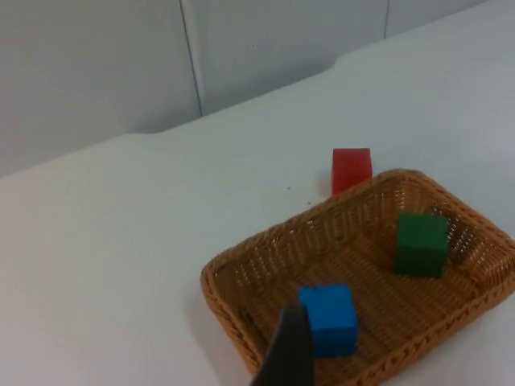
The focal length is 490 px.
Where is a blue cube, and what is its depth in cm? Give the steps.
Location: (328, 318)
Edges: (322, 285), (338, 356)
Apparent size = √((338 − 322)² + (356 − 285)²) = 73 px
Physical size ≈ 6.9 cm
Distance = focal length × physical size ÷ apparent size = 490 × 6.9 ÷ 73 = 46.3 cm
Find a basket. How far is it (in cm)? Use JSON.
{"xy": [266, 240], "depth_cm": 52.8}
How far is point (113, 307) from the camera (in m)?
0.552
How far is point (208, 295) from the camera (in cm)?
47.8
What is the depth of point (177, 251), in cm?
60.7
